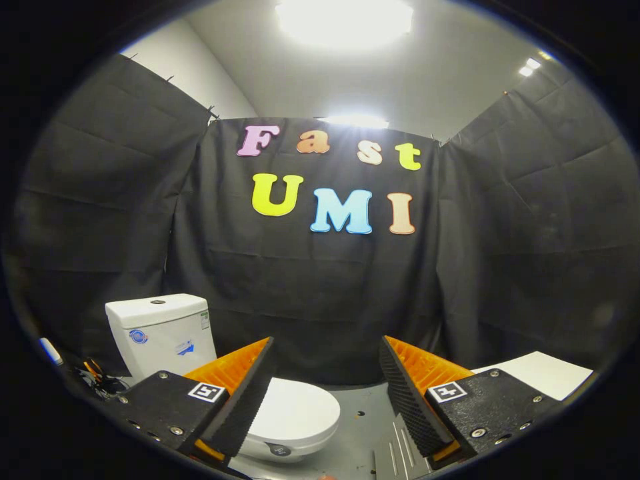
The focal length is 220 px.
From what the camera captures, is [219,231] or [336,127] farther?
[336,127]

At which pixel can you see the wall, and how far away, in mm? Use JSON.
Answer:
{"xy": [316, 300], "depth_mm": 1131}

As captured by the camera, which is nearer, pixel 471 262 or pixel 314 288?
pixel 471 262

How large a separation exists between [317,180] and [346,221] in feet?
1.216

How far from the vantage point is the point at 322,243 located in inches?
48.33

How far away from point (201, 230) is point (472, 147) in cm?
178.0

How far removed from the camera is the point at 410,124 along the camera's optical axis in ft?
9.013

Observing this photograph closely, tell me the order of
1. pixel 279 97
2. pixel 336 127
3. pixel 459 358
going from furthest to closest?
1. pixel 279 97
2. pixel 336 127
3. pixel 459 358

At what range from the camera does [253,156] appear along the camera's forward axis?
4.612 ft

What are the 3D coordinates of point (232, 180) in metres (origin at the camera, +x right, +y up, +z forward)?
(-0.576, 0.449, 1.304)

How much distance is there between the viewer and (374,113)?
8.984ft

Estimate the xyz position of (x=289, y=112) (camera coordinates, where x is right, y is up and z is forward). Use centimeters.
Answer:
(-55.1, 247.7, 307.8)

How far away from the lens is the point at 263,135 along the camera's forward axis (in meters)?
1.475

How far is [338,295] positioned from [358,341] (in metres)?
0.321

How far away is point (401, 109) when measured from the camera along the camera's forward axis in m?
2.508

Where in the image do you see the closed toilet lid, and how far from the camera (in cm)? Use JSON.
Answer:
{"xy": [295, 410], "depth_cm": 39.1}

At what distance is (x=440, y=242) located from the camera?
1.128m

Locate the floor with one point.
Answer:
[362,433]

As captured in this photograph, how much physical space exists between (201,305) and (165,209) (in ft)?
3.086

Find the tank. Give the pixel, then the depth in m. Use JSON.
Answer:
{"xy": [159, 333], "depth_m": 0.385}

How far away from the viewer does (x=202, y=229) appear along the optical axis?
1197 mm
